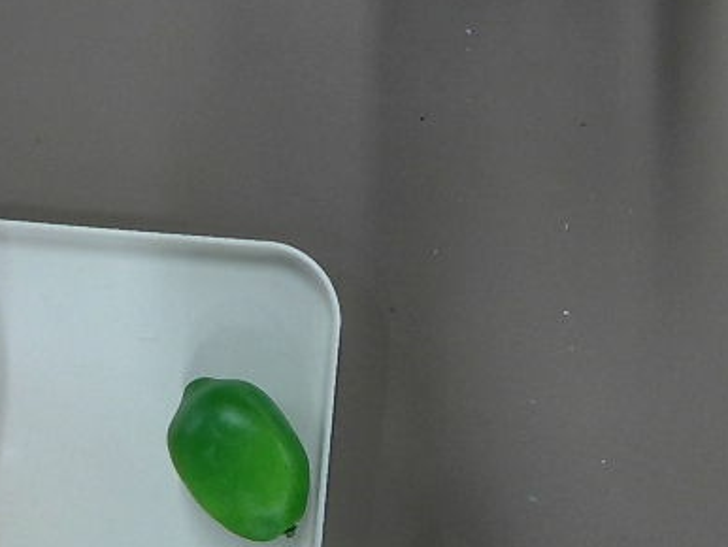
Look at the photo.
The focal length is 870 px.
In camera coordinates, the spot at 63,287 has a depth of 40.8 cm.
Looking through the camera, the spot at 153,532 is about 40.3 cm away.
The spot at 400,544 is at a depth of 39.2 cm.
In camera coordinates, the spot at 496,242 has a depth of 38.7 cm.
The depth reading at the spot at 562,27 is 38.3 cm.
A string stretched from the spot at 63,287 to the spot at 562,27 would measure 25.9 cm.
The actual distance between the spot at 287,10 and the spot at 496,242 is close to 14.3 cm.
